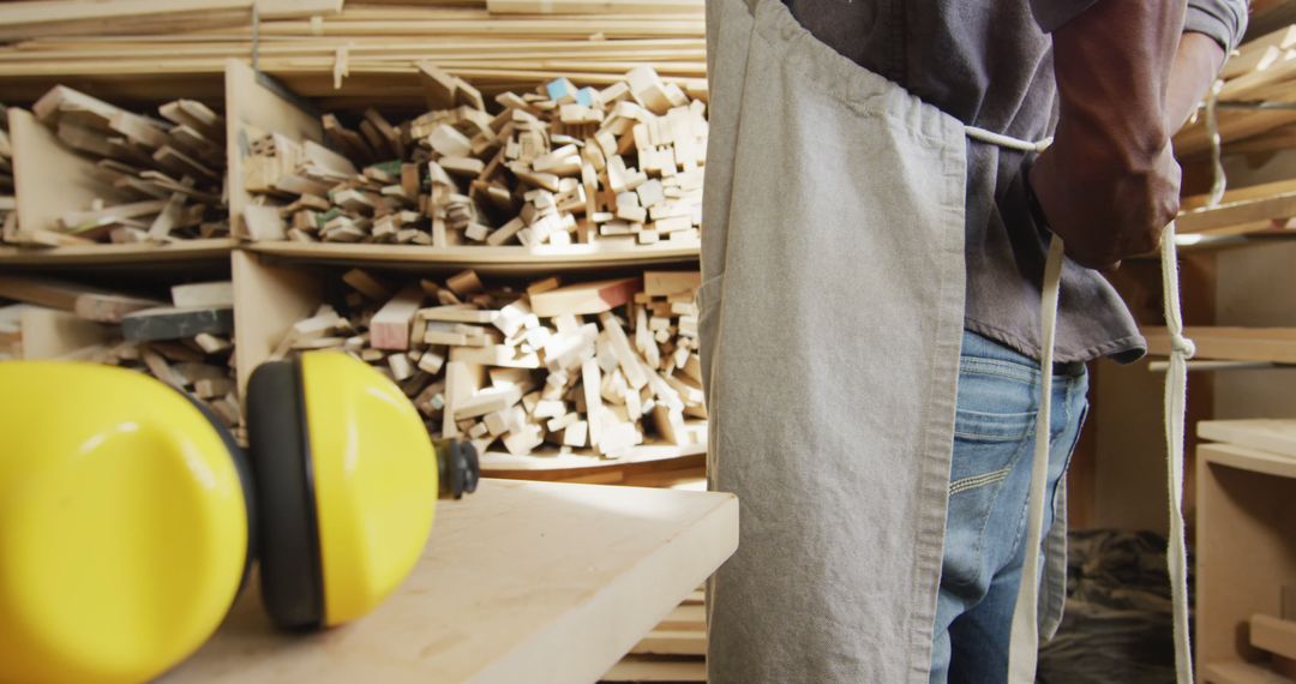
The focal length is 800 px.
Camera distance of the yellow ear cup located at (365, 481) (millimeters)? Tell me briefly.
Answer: Close to 286 mm.
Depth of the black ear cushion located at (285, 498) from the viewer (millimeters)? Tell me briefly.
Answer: Somewhere near 281 mm.
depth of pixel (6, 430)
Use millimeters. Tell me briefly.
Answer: 249 mm, roughly.
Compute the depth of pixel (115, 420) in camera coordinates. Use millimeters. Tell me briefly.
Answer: Looks like 258 mm.
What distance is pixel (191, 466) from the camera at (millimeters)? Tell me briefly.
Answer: Somewhere near 265 mm.
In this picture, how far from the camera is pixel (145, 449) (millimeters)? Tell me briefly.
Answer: Roughly 261 mm.
